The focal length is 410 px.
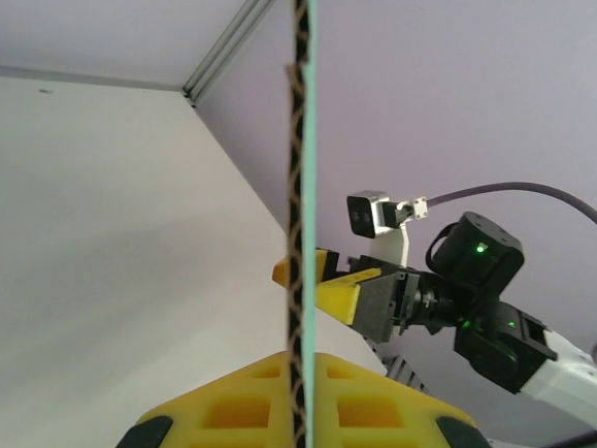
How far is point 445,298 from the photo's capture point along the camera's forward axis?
0.37m

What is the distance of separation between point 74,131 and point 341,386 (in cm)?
63.7

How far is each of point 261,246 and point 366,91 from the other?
0.34m

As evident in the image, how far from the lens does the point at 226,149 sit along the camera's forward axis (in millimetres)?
911

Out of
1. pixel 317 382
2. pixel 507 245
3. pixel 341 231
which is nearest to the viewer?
pixel 317 382

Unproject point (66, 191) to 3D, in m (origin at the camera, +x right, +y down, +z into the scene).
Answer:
(-0.299, -0.042, 0.520)

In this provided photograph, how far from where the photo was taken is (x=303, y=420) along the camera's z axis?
0.06 meters

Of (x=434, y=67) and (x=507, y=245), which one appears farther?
(x=434, y=67)

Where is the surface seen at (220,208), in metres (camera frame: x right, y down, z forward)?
(-0.139, -0.028, 0.719)

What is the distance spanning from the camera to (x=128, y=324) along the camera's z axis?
471 millimetres

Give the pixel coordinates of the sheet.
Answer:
(302, 129)

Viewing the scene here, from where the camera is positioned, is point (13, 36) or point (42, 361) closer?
point (42, 361)

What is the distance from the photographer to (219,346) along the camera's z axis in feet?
1.77

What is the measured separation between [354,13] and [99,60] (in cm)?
45.4

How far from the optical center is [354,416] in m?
0.07

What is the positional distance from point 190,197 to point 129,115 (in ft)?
0.60

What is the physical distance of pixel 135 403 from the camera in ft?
1.39

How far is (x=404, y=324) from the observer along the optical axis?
14.07 inches
